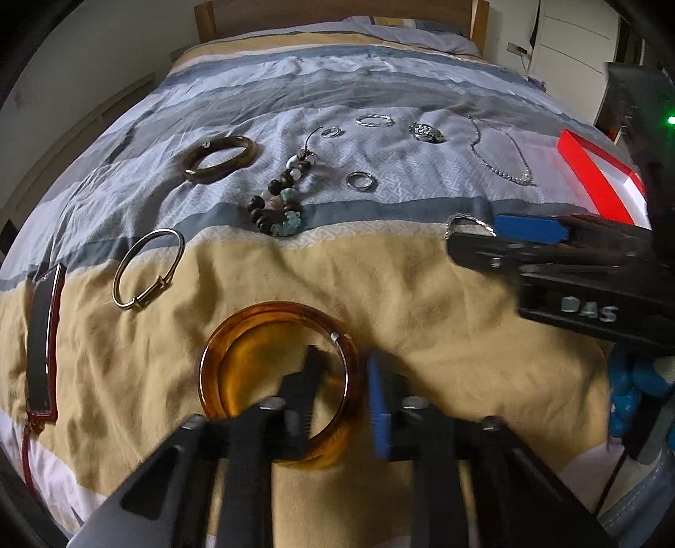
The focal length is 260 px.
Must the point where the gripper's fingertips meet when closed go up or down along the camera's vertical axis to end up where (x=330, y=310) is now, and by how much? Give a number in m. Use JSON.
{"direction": "up", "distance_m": 0.024}

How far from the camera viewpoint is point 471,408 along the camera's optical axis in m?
0.092

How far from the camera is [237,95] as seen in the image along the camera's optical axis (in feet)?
1.076

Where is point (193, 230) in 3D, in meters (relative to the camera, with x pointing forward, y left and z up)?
(0.155, 0.104, 0.039)

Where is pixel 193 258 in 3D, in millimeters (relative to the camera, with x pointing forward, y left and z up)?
(140, 92, 18)

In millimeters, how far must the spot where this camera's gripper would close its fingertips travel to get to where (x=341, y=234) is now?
69

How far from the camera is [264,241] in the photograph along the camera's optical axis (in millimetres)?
148

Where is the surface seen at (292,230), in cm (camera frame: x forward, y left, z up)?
(15.7, 3.1, 3.5)

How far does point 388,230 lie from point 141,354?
166mm

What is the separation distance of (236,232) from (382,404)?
12.8 centimetres

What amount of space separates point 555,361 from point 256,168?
0.247 metres

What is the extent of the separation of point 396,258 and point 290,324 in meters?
0.067

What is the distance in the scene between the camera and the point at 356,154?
0.651 feet

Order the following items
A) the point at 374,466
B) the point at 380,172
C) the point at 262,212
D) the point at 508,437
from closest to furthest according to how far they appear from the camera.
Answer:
the point at 508,437 < the point at 374,466 < the point at 262,212 < the point at 380,172

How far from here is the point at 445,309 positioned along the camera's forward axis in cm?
12.3

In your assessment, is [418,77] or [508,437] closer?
[508,437]

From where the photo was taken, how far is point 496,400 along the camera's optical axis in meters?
0.091

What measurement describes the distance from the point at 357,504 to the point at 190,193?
0.771ft

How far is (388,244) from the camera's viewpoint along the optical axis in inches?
5.76

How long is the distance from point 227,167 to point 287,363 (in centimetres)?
17.5

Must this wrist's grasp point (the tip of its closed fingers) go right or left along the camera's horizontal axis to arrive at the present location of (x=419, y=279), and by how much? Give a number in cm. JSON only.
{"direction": "right", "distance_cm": 4.0}

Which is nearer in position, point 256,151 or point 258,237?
point 258,237

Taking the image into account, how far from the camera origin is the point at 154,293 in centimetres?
13.4

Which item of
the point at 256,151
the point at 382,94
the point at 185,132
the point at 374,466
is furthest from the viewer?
the point at 382,94

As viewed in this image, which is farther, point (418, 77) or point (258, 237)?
point (418, 77)

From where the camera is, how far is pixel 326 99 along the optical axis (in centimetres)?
27.9

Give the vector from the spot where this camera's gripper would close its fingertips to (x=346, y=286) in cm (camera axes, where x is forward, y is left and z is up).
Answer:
(0.1, -0.2, 3.5)
